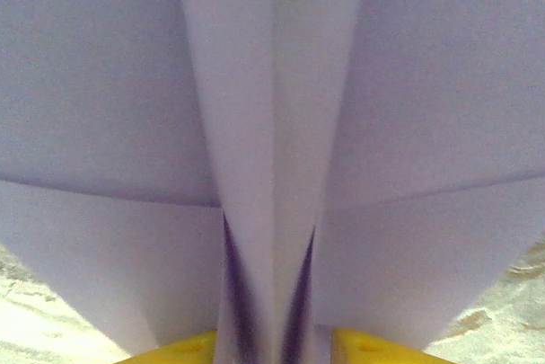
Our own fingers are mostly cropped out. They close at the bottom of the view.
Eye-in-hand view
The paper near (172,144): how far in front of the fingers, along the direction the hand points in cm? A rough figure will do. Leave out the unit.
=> 2
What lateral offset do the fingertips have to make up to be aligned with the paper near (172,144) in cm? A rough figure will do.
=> left 3
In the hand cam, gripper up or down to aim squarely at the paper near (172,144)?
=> up
